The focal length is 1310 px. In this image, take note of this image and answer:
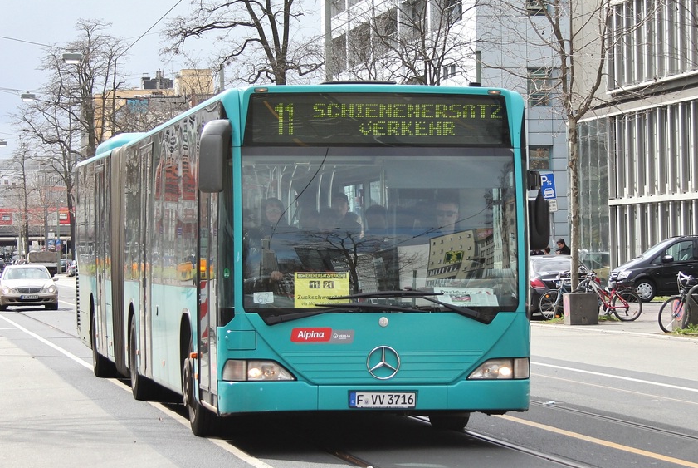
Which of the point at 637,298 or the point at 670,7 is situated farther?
the point at 670,7

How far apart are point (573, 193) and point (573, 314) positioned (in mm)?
2727

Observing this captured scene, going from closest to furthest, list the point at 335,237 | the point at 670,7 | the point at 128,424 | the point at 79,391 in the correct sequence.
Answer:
1. the point at 335,237
2. the point at 128,424
3. the point at 79,391
4. the point at 670,7

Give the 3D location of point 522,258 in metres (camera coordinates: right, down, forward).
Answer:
(1.29, 0.19, 9.78)

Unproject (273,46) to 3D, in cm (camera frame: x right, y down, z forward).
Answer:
(-216, -533, 3750)

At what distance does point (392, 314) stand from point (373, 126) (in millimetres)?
1434

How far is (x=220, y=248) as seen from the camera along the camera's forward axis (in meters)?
9.66

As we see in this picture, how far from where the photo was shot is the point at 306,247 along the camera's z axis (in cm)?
960

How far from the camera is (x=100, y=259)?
56.4ft

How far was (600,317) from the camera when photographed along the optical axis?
2987 centimetres

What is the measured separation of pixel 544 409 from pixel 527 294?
10.4ft

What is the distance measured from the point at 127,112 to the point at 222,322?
5038 centimetres

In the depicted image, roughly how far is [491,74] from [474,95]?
38980 mm

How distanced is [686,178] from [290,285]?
36385mm

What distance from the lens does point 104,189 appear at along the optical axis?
16.8 m

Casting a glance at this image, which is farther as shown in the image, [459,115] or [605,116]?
[605,116]

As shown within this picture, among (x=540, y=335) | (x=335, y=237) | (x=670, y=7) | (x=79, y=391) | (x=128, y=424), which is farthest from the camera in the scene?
(x=670, y=7)

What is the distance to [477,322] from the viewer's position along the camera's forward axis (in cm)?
966

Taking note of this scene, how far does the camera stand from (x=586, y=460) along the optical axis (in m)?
9.22

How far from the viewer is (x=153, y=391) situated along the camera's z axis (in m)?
14.5

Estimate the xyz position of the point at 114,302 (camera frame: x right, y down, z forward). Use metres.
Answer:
(-2.82, 0.83, 15.84)

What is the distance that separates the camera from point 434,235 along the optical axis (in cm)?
968

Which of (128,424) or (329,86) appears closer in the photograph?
(329,86)
